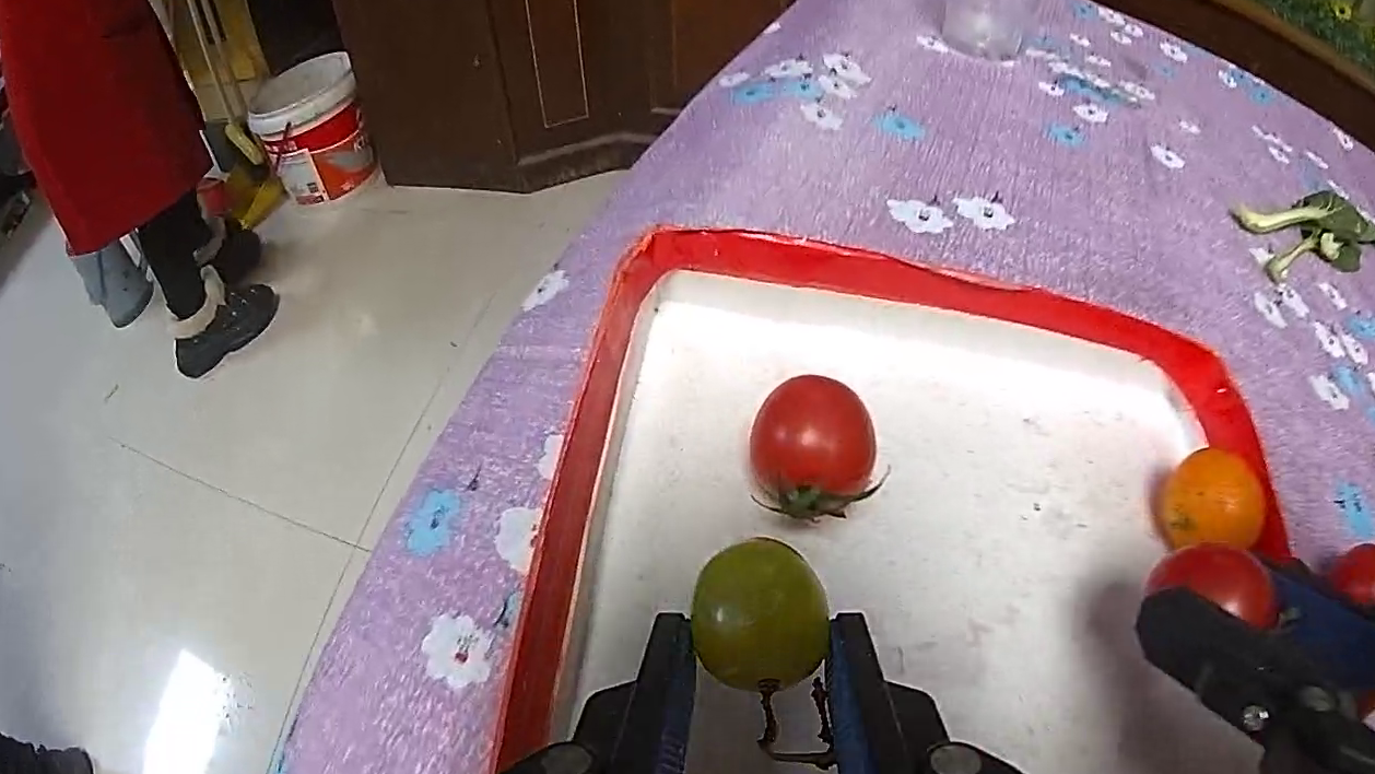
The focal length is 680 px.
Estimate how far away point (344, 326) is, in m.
1.20
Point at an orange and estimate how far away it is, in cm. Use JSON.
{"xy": [1211, 499], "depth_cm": 16.3}
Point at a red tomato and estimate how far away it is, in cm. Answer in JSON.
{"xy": [811, 436], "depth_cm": 15.5}
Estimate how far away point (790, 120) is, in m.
0.28
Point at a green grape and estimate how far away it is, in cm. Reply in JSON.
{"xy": [759, 625], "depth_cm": 11.2}
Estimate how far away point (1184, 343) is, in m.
0.20
